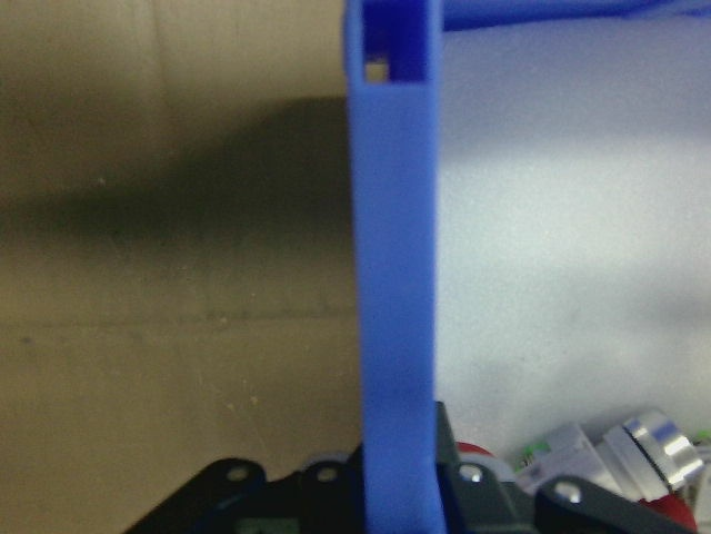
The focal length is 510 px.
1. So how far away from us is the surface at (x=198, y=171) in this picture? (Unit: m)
Depth: 0.247 m.
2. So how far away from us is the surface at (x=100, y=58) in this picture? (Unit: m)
Depth: 0.232 m.
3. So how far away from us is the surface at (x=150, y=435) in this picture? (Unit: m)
Depth: 0.287 m.
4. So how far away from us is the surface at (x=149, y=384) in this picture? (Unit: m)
Depth: 0.278 m.
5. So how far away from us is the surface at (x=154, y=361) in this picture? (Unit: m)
Depth: 0.274 m.
